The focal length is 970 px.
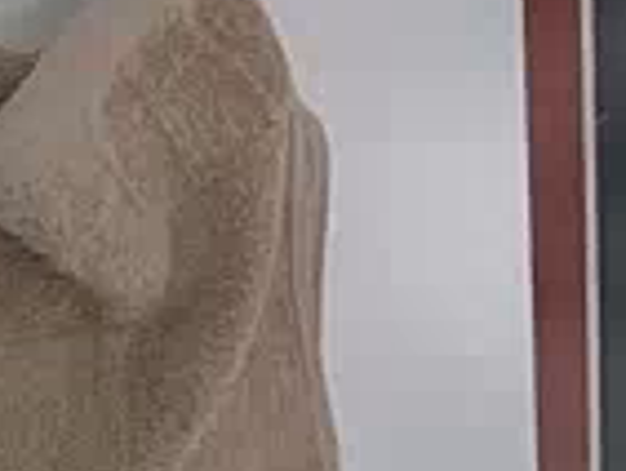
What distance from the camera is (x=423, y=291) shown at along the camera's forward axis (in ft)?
1.52

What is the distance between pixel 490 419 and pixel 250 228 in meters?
0.27

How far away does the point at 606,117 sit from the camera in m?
3.17

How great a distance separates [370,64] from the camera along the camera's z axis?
16.15 inches

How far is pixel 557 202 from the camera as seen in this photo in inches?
112.13

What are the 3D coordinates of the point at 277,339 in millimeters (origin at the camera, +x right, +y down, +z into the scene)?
(-13, 37, 351)

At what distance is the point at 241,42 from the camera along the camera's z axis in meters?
0.32

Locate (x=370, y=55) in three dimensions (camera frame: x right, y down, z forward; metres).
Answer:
(0.024, -0.077, 0.410)

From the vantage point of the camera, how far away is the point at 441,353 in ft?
1.59

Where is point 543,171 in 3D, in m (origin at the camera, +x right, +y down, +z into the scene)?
(0.646, -0.185, 2.739)

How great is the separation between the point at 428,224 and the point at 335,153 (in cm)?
8.6

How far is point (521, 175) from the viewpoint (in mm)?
542

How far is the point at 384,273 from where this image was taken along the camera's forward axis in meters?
0.43

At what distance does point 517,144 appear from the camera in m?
0.53
